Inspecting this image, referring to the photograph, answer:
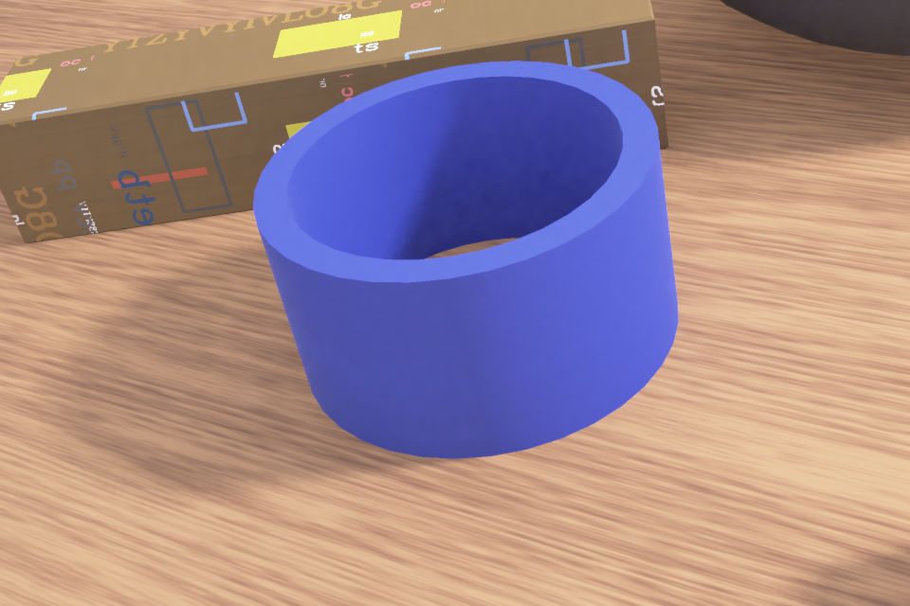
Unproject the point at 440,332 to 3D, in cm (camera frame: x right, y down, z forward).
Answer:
(-0.3, 0.6, 27.7)

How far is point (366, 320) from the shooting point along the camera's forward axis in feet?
0.92

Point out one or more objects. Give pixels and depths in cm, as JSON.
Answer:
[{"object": "box", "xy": [256, 92], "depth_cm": 37.5}]

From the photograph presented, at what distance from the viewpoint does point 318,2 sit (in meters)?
0.51

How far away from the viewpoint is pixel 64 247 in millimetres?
402

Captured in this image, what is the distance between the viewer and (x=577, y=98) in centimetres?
32.2

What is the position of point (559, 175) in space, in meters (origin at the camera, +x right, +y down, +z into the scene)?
(0.026, -0.032, 0.343)

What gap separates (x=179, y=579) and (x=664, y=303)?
12.1 cm

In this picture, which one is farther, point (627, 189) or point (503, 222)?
point (503, 222)

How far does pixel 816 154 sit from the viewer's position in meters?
0.37

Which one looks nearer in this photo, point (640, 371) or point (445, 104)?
point (640, 371)

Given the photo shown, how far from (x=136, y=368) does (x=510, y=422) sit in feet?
0.36

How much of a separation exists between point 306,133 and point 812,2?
13.6cm

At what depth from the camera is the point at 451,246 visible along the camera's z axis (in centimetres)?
36.3

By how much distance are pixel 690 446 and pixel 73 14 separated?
14.25 inches

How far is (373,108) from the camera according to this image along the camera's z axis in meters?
0.33

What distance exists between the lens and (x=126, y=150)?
1.270 feet

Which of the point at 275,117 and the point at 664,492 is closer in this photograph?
the point at 664,492
